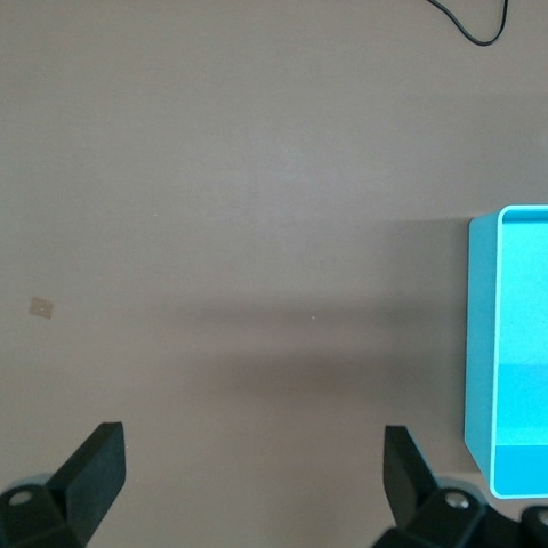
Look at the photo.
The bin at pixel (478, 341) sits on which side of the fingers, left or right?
right
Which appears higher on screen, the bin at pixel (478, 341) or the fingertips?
the bin at pixel (478, 341)
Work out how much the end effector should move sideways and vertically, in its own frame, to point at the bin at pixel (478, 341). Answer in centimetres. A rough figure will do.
right by 24, down by 6
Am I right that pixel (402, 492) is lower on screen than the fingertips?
yes
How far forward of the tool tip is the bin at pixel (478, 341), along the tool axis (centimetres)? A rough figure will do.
35
